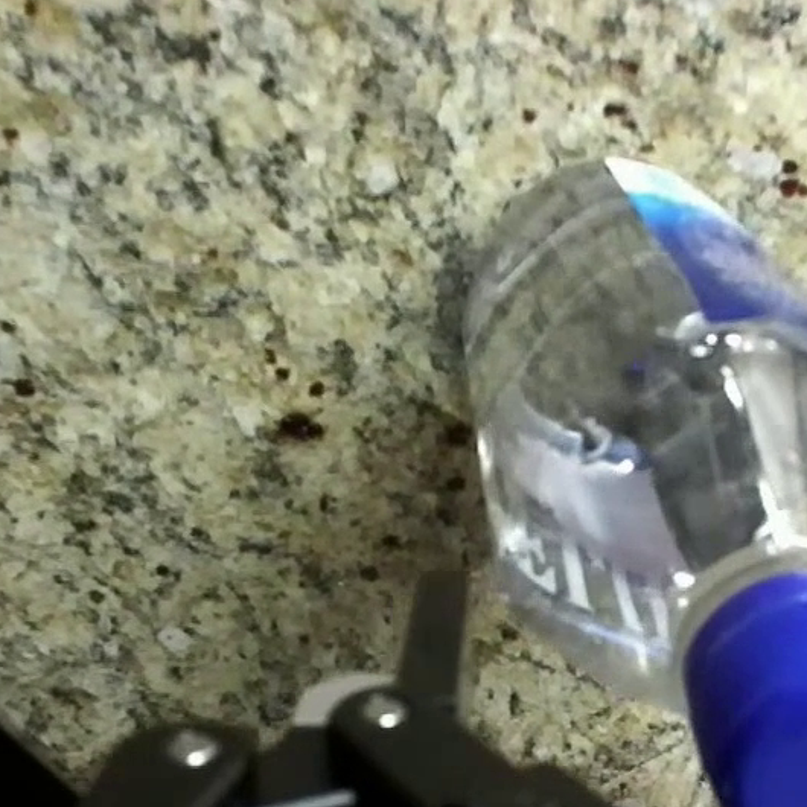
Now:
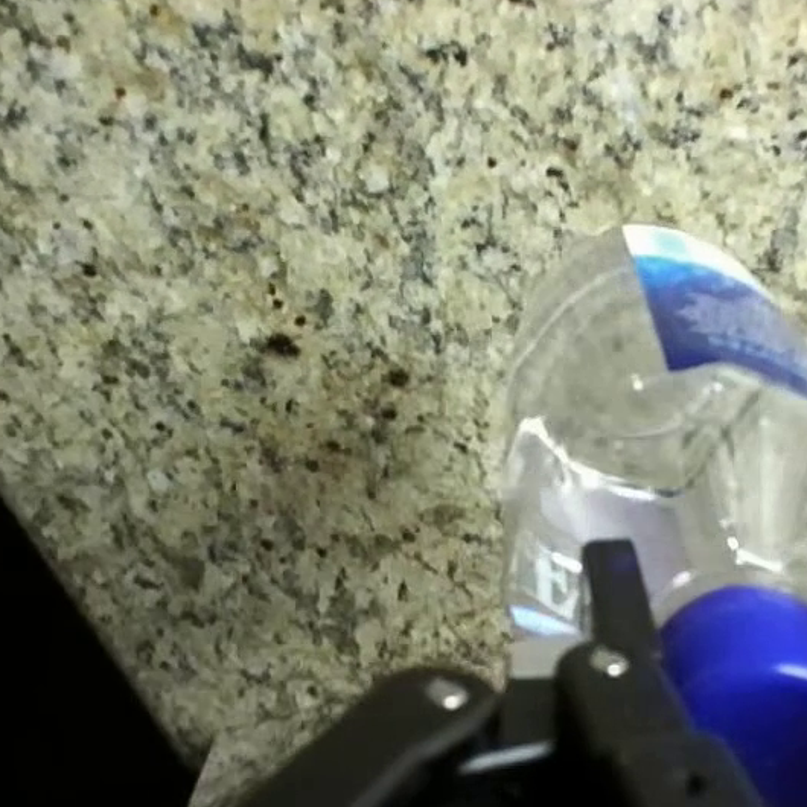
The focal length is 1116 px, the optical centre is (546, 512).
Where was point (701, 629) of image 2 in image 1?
moved
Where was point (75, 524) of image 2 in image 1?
[81, 721]
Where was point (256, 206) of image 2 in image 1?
[226, 249]
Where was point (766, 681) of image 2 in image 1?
moved
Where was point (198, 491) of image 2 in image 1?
[230, 640]
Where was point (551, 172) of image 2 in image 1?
[611, 111]
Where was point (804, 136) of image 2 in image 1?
out of view
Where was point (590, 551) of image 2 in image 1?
moved
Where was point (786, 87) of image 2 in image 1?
out of view
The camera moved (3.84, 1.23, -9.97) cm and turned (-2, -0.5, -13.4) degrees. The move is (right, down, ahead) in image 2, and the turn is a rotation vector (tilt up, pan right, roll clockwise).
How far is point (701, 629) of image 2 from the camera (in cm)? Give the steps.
Match in image 1: it moved, so can't triangulate
Estimated depth ≈ 15.1 cm
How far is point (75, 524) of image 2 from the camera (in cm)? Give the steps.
Match in image 1: (81, 721)
Lens distortion: small
Corrected for the turn = (81, 721) rotated by (2, 0.5, 13.4) degrees = (63, 569)
Shift in y = 569 - 524 = 45 px
Pixels from centre = 569 - 512 = 57 px
Depth = (focal length · move down - pixels from centre · move ahead) / shift = (1116 · 1.23 - 57 · (-9.97)) / 45 = (1372.68 - (-568.29)) / 45 = 1940.97 / 45 = 43.1 cm
